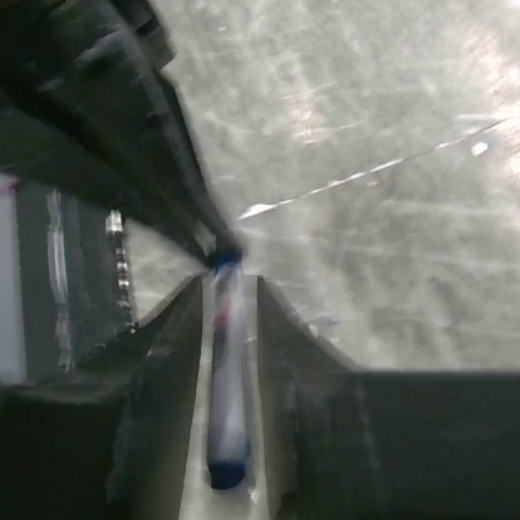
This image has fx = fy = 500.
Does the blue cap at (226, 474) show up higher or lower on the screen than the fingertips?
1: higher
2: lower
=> 2
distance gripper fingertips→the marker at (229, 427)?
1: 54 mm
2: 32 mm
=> 1
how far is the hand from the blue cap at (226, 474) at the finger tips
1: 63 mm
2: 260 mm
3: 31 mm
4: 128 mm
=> 1
